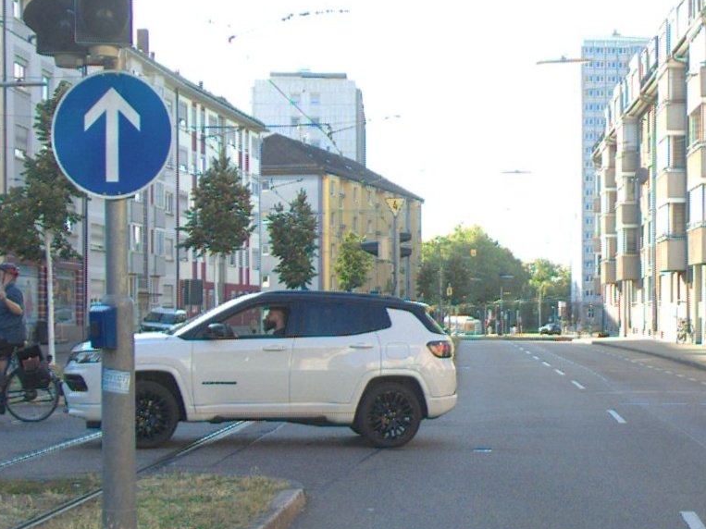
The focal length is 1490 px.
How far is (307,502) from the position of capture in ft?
37.9

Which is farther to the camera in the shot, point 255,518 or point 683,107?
point 683,107

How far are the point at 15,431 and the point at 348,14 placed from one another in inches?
324

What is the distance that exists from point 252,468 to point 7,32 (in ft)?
183

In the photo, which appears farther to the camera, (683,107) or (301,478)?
(683,107)

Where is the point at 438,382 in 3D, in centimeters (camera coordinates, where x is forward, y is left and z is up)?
(1680, -96, -126)

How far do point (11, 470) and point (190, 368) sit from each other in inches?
103

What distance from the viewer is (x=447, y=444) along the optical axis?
16.8 meters

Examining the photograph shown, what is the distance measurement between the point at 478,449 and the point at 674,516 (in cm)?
543

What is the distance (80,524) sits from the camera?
33.5ft

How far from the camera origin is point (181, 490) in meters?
11.8

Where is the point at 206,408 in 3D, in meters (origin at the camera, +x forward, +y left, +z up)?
(16.37, 1.57, -1.48)

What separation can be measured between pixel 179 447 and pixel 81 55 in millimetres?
64195

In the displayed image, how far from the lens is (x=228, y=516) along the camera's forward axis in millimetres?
10032

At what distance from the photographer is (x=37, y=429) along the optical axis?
19.1m

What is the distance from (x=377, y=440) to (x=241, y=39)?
331 inches

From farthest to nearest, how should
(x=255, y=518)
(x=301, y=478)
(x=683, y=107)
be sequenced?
(x=683, y=107) > (x=301, y=478) > (x=255, y=518)

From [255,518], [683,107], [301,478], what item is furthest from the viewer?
[683,107]

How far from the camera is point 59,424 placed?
19892 mm

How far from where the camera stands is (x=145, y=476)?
13.3 meters

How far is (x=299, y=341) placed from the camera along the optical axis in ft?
53.8

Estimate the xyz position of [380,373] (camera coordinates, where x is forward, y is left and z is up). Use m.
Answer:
(16.53, -0.31, -1.14)

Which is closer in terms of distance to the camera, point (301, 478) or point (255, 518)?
point (255, 518)
